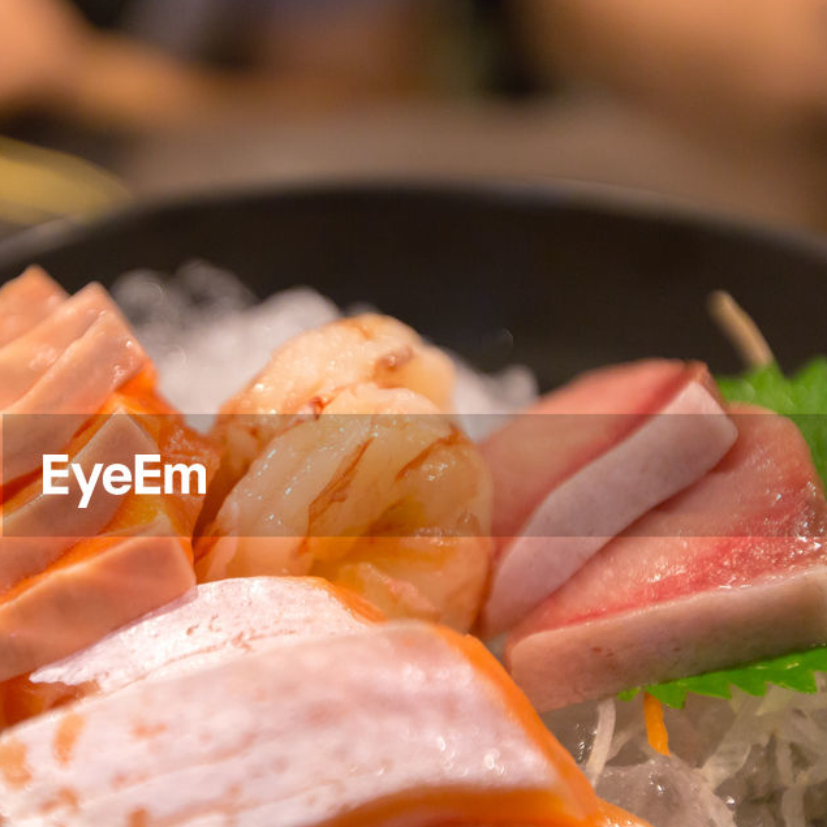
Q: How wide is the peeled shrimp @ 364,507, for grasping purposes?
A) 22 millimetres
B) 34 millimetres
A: B) 34 millimetres
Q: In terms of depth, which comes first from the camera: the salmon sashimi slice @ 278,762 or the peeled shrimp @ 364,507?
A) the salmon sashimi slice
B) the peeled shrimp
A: A) the salmon sashimi slice
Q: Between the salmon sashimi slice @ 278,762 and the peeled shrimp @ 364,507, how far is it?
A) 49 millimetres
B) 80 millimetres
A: A) 49 millimetres
